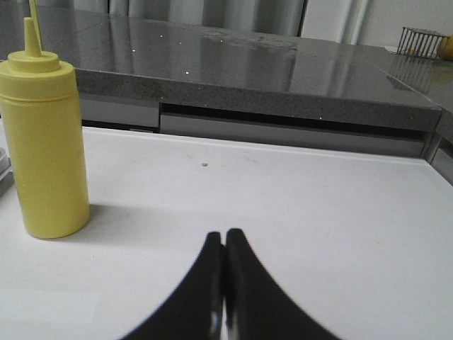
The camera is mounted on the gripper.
Vertical offset of the bottle at (x=39, y=104) w.r.t. gripper axis, tool frame.
0.6 inches up
How far should the hand move laterally to line up with the bottle at (x=39, y=104)?
5.9 inches to the left
Depth estimate for the bottle at (x=39, y=104), please.
roughly 10.9 inches
